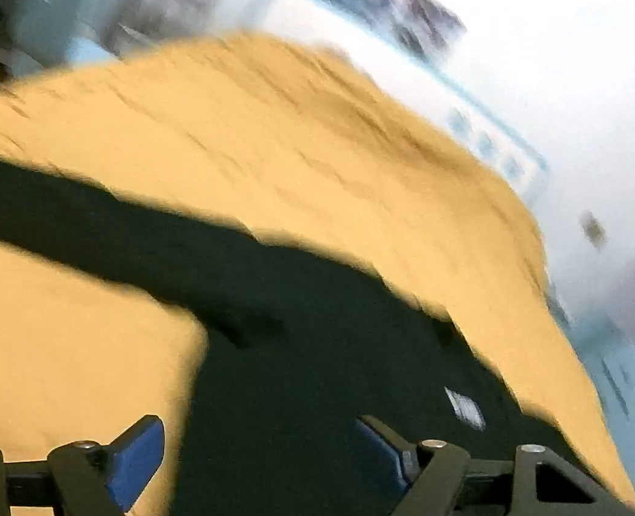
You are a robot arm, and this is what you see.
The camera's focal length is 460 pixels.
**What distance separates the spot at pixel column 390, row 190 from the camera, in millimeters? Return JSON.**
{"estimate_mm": 1378}

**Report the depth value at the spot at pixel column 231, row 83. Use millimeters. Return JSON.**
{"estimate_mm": 1253}

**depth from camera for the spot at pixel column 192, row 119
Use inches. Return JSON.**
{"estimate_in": 33.5}

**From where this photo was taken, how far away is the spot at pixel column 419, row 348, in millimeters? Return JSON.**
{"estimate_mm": 662}

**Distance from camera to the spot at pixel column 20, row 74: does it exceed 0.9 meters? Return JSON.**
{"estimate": true}

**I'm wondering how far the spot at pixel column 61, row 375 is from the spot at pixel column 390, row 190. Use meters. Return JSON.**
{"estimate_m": 1.221}

